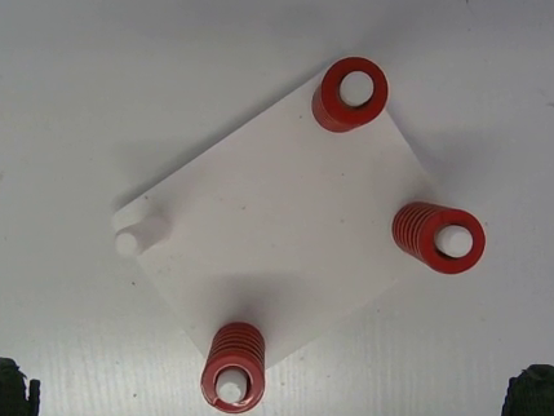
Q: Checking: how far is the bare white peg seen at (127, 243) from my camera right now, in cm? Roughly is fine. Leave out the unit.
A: 22
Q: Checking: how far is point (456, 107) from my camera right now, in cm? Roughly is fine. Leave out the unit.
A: 29
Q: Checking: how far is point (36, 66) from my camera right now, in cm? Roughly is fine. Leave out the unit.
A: 28
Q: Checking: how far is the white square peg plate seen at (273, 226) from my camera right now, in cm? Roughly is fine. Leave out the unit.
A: 28
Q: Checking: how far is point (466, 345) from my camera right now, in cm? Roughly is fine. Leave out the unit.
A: 30
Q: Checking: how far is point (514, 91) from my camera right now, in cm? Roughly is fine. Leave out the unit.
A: 29
